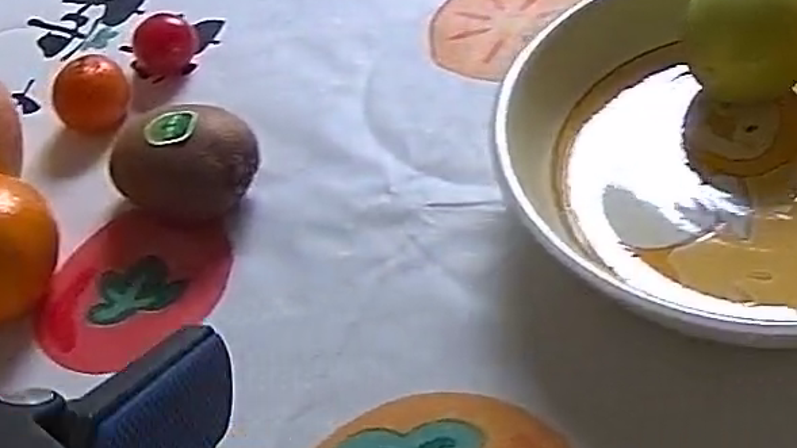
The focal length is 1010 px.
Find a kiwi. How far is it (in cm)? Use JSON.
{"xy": [186, 163], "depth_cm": 36.1}
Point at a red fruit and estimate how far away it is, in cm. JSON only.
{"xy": [149, 279], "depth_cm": 35.9}
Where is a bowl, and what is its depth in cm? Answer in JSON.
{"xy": [623, 22], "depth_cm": 41.2}
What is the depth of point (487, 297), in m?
0.338
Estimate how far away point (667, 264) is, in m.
0.333
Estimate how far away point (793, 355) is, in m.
0.303
